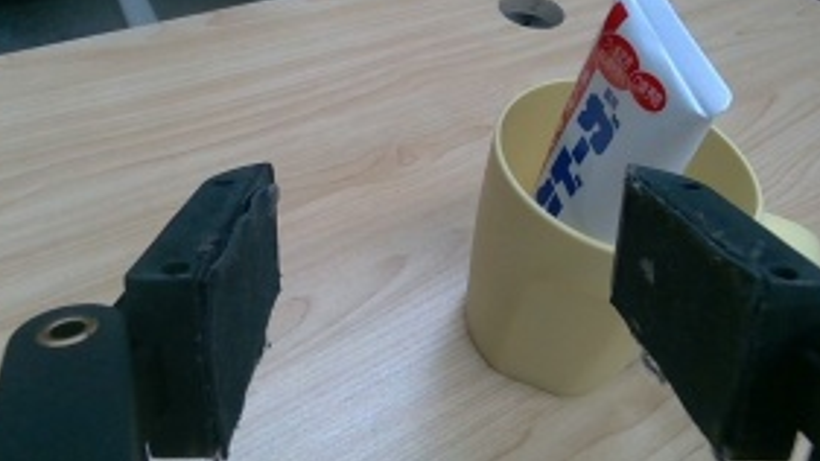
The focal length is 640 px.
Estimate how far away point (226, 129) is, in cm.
34.6
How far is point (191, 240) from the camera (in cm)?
7.5
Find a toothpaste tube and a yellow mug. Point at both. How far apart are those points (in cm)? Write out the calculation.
Toothpaste tube: pixel (649, 100), depth ≈ 15.3 cm
Yellow mug: pixel (550, 334), depth ≈ 22.3 cm
Difference across the image ≈ 7.4 cm
Depth difference = 22.3 - 15.3 = 7.0 cm
Distance = √(difference across the image² + depth difference²) = √(7.4² + 7.0²) = 10.2 cm
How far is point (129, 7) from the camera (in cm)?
146.4
